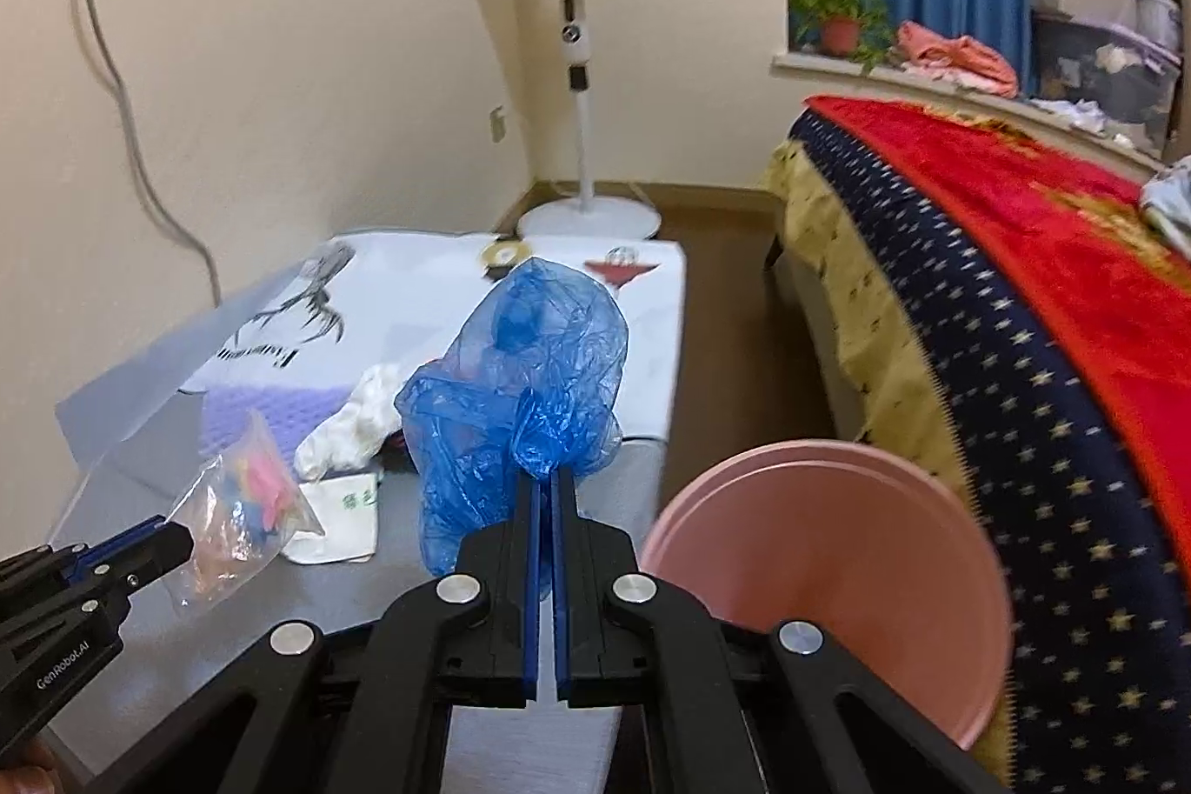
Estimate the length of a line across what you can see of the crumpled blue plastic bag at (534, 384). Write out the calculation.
Real span ~ 6.9 cm
Edges: (415, 467), (625, 322)
Apparent span = sqrt((625 - 415)**2 + (467 - 322)**2) = 255 px
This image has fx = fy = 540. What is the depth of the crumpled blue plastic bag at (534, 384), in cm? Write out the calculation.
Distance = focal length * real span / apparent span = 540 * 6.9 / 255 = 14.6 cm
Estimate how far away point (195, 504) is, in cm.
19.6
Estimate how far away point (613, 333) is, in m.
0.143
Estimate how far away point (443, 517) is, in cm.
13.4
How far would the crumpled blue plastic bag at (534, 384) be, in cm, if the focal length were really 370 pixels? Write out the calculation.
Distance = focal length * real span / apparent span = 370 * 6.9 / 255 = 10.0 cm
